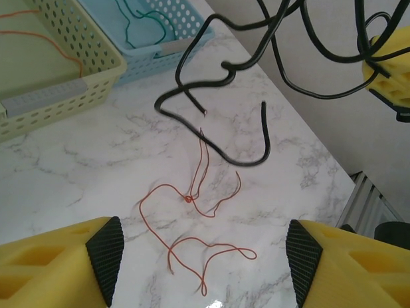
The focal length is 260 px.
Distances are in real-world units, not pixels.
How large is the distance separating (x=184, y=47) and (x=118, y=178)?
226mm

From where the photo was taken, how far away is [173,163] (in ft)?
1.264

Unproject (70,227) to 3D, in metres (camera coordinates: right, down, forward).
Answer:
(-0.043, 0.023, 0.081)

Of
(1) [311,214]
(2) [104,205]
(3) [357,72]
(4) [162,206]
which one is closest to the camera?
(2) [104,205]

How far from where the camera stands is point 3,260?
0.063 meters

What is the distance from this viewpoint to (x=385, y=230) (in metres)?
0.390

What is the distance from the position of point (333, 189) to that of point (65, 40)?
1.880 feet

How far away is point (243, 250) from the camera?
14.81 inches

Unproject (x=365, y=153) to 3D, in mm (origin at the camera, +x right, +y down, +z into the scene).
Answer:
(405, -2, 651)

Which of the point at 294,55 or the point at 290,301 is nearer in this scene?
the point at 290,301

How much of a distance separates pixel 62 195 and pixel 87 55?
19.2 centimetres

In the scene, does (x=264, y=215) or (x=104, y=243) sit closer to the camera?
(x=104, y=243)

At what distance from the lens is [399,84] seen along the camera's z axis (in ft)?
0.562

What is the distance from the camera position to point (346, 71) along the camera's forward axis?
601mm

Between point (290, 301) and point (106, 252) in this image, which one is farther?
point (290, 301)

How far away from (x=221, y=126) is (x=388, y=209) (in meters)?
0.498

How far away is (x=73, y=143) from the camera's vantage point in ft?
1.056

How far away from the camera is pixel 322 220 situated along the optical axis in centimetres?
49.7

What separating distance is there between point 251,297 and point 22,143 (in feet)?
1.126

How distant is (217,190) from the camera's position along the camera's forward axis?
0.405 meters

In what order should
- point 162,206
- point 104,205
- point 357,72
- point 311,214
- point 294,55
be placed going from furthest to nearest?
point 294,55, point 357,72, point 311,214, point 162,206, point 104,205

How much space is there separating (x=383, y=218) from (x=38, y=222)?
700 mm

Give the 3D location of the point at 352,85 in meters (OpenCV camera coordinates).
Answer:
(0.347, -0.161, 0.605)
